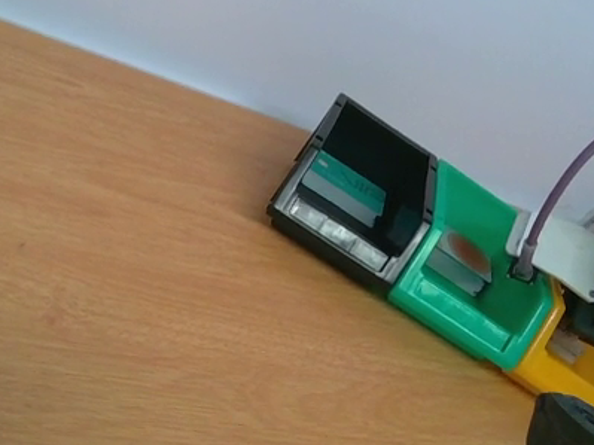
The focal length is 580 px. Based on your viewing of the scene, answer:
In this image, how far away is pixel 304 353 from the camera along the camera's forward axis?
0.415 metres

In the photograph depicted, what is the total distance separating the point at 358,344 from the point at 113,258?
0.644 ft

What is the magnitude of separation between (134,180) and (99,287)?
4.65 inches

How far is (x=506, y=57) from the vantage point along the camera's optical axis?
708 millimetres

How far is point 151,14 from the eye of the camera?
57.3 centimetres

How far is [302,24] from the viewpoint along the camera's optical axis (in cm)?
61.8

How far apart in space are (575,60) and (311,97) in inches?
12.94

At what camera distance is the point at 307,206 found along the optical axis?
47.5 centimetres

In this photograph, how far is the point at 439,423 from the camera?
0.439m

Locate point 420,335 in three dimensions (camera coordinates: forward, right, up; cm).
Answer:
(50.5, 10.4, -9.6)

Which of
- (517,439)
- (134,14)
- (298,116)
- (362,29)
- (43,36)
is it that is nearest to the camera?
(517,439)

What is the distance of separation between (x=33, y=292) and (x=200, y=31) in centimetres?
36.4

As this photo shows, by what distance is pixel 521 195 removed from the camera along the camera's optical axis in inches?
35.09

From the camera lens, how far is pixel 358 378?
1.397ft

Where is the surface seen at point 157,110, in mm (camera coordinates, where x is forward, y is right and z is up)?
(543, -133, 106)

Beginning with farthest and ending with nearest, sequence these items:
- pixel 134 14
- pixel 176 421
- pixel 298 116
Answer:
pixel 298 116 > pixel 134 14 > pixel 176 421

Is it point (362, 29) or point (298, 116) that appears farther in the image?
point (298, 116)

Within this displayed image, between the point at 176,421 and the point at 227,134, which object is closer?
the point at 176,421

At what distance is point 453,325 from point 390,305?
5.4 centimetres

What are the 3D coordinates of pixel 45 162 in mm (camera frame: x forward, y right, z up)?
(412, -184, 44)

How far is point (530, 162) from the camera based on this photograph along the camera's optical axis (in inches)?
33.30

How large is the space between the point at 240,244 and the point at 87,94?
0.640 feet
